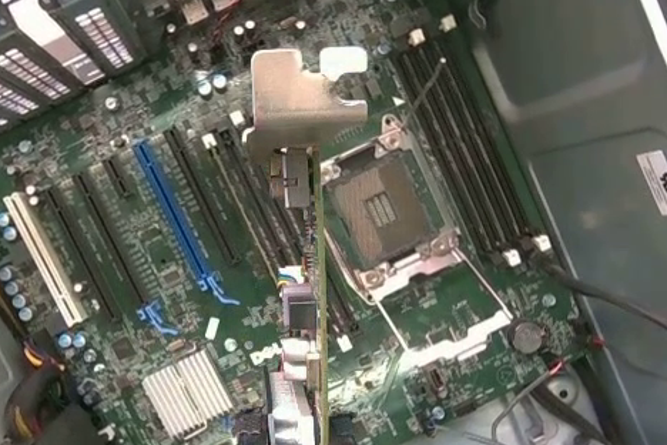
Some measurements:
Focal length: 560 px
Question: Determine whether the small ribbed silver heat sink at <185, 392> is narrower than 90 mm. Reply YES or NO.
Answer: YES

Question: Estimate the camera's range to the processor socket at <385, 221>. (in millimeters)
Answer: 347

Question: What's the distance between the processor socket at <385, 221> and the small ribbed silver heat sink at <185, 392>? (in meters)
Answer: 0.16

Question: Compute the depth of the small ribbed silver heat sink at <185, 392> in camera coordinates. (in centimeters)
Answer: 35

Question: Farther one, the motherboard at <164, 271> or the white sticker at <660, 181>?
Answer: motherboard

